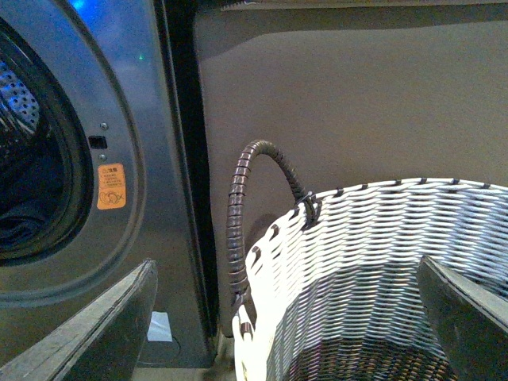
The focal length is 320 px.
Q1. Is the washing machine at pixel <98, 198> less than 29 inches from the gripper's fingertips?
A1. yes

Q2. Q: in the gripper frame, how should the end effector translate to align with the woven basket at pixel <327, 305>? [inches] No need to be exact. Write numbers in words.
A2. four inches to the right, then eleven inches down

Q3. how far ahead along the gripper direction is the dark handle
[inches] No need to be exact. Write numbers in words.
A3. six inches

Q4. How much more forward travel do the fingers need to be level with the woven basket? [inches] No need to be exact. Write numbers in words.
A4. nine inches

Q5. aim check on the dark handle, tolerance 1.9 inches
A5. yes

